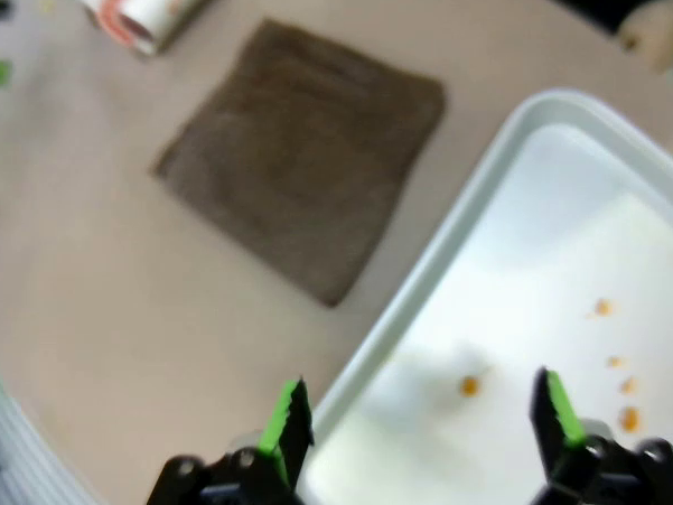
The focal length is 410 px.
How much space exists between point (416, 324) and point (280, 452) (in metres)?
0.16

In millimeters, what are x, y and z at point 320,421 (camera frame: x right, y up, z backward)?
(-9, -98, -224)

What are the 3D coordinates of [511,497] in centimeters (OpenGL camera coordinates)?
(11.6, -16.2, -22.0)

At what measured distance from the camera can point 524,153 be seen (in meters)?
0.25

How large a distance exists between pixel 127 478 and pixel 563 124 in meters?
0.43

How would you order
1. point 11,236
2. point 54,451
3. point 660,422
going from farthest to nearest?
point 11,236 > point 54,451 > point 660,422

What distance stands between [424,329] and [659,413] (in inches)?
7.55

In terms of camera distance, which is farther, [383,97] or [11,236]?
[11,236]

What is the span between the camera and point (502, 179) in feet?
0.83

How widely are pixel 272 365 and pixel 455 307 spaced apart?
0.12 m

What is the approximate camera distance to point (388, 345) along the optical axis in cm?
24.2

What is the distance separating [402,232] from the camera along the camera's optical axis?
0.26 meters

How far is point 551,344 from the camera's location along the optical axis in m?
0.23

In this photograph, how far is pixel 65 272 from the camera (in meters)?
0.29

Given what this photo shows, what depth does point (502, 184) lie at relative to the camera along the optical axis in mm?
253

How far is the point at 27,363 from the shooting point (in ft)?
0.95

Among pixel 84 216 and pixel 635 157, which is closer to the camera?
pixel 635 157

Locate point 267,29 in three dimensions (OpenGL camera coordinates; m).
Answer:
(-0.054, 0.173, -0.282)

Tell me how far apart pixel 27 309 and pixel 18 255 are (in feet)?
0.18

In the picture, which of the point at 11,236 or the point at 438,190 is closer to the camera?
the point at 438,190

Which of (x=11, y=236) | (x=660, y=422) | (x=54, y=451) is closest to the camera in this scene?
(x=660, y=422)

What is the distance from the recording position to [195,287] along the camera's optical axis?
27.2 centimetres

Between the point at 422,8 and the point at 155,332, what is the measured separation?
32.3 cm
